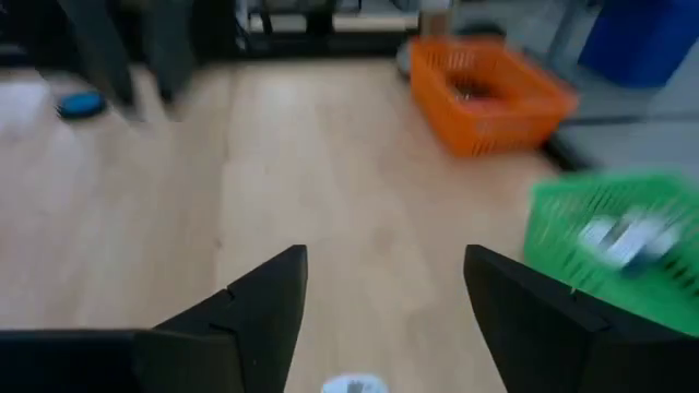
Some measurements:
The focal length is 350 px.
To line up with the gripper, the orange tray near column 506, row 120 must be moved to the left in this image.
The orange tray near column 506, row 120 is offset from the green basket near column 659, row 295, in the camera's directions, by 72 millimetres left, 130 millimetres up and 67 millimetres forward.
